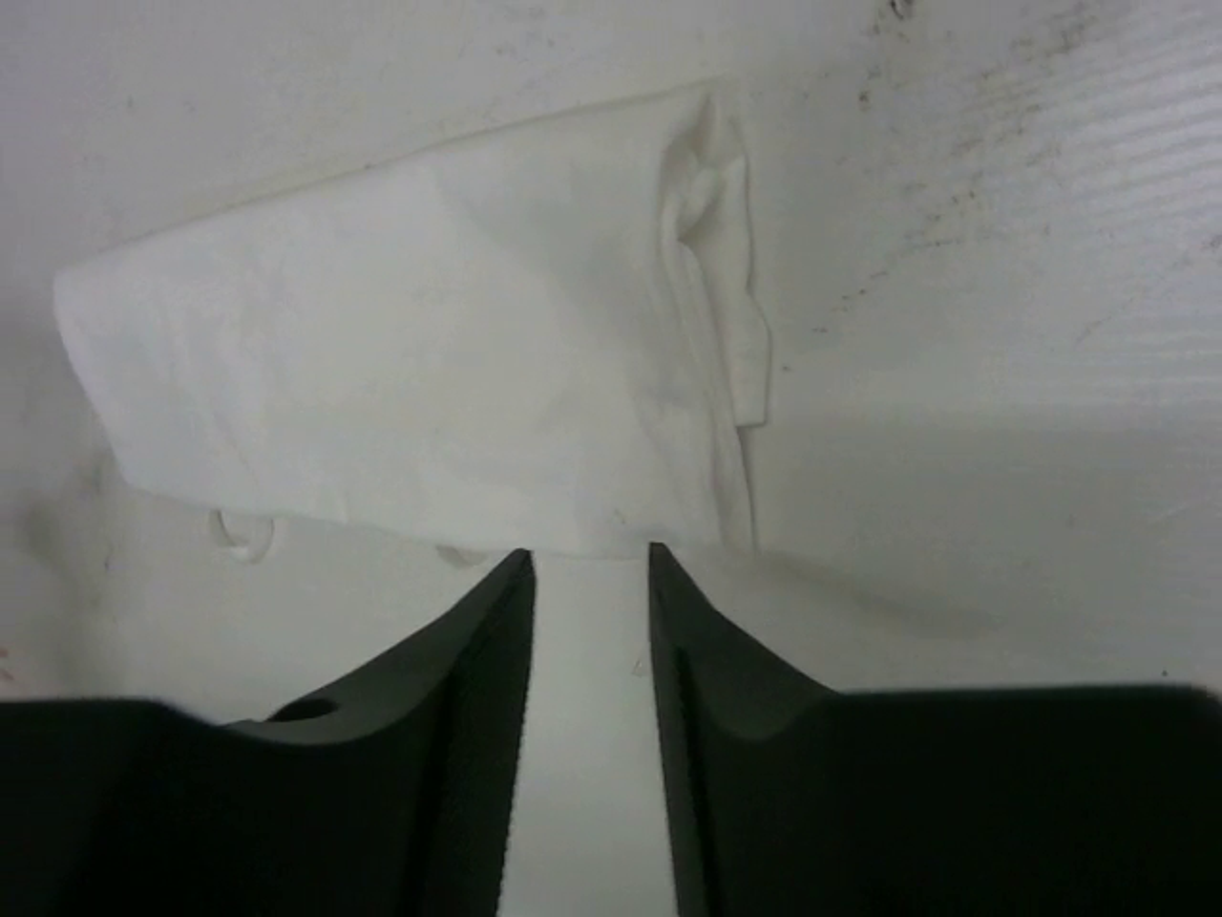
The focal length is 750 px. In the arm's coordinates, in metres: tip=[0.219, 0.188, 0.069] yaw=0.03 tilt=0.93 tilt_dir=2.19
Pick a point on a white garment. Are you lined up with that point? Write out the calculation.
White garment: at (485, 342)
Spot straight below the gripper: (719, 515)
Error right in the image ≈ -0.073 m
Error up in the image ≈ 0.044 m
Image right, in the arm's axes = (cos(yaw), sin(yaw)) = (cos(0.03), sin(0.03)) = (1.000, 0.030)
Image up, in the arm's axes = (-sin(yaw), cos(yaw)) = (-0.030, 1.000)
Move = error right × image right + error up × image up = -0.073 × (1.000, 0.030) + 0.044 × (-0.030, 1.000) = (-0.074, 0.042) m
Target = tip + move = (0.219, 0.188) + (-0.074, 0.042) = (0.145, 0.230) m
Distance to move = √((-0.074)² + 0.042²) = 0.085 m
Lined up (within 0.02 m)? 0.085 ≥ 0.02, so no
